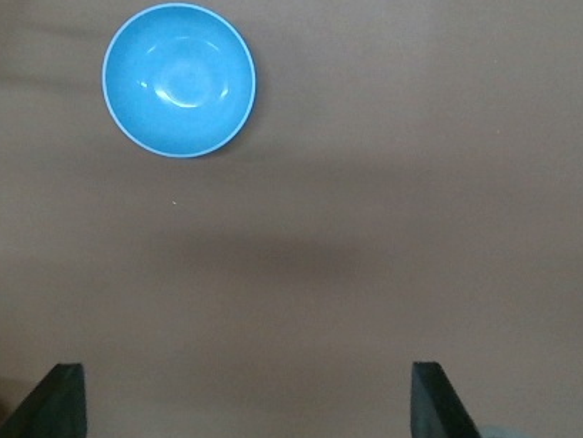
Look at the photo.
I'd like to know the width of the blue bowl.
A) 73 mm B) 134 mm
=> B
